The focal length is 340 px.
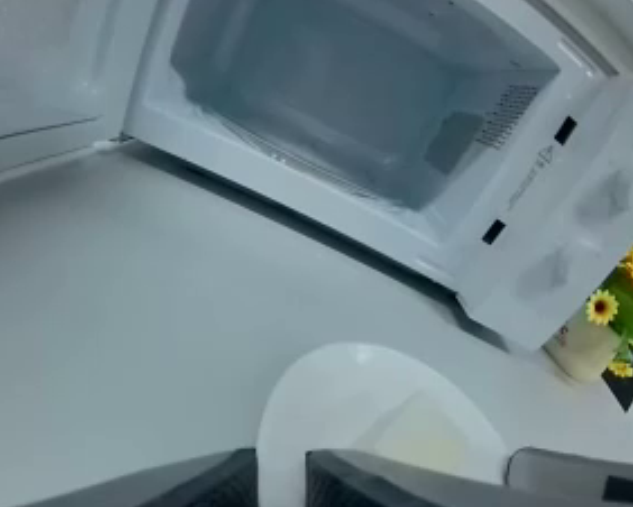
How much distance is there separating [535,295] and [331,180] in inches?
8.08

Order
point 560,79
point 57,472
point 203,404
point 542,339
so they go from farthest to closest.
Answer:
point 542,339 > point 560,79 > point 203,404 > point 57,472

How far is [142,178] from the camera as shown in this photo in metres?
0.244

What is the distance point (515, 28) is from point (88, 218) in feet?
1.041

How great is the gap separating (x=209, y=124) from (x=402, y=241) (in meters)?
0.192

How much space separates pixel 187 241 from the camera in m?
0.207

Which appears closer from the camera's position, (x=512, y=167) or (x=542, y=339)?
(x=512, y=167)

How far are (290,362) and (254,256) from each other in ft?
0.295

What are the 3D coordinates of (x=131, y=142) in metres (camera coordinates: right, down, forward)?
(-0.172, -0.109, 0.289)

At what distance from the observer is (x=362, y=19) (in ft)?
1.408

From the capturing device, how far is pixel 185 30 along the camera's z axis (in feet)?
0.956

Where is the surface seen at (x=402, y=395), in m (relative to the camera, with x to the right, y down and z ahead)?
(0.042, 0.066, 0.150)

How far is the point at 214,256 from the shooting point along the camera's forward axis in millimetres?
207

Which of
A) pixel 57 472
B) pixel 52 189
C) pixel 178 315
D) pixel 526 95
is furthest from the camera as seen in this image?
pixel 526 95

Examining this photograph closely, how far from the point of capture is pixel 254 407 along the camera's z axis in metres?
0.131

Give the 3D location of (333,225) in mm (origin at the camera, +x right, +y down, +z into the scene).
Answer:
(14, -24, 291)

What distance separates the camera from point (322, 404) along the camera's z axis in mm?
132

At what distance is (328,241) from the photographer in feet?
1.029

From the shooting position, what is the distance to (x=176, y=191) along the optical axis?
252 millimetres

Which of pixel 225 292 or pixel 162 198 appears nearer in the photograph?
pixel 225 292

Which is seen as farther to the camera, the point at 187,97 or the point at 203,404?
the point at 187,97

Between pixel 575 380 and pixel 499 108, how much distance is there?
0.331 metres

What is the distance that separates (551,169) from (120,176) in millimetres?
343
